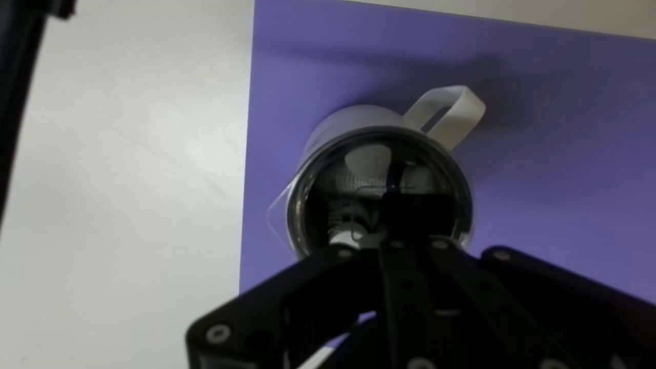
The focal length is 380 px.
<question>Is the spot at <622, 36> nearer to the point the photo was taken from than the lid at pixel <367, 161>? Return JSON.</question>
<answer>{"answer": false}</answer>
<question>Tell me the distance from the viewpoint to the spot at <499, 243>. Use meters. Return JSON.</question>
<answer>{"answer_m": 0.289}</answer>
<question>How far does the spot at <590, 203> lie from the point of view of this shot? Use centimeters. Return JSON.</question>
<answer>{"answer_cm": 27.8}</answer>
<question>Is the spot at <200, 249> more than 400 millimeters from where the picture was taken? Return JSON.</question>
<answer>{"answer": false}</answer>
